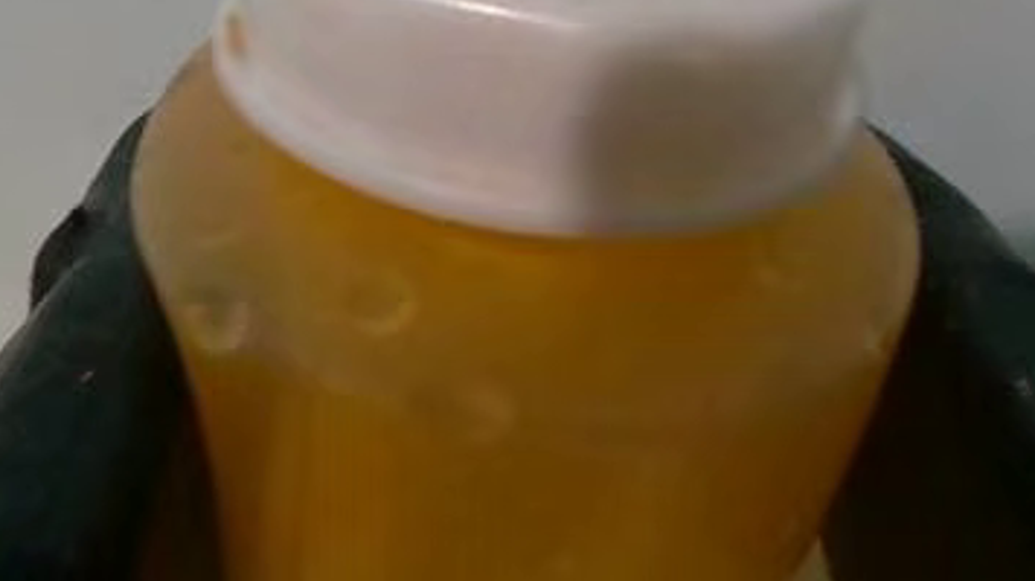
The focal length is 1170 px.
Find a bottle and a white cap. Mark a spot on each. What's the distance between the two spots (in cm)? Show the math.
Bottle: at (524, 222), depth ≈ 5.9 cm
White cap: at (507, 33), depth ≈ 5.6 cm
Difference across the image ≈ 0.9 cm
Depth difference = 5.9 − 5.6 = 0.3 cm
Distance = √(difference across the image² + depth difference²) = √(0.9² + 0.3²) = 0.9 cm
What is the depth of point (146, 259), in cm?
6.5
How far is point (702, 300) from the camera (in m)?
0.06
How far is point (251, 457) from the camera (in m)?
0.06
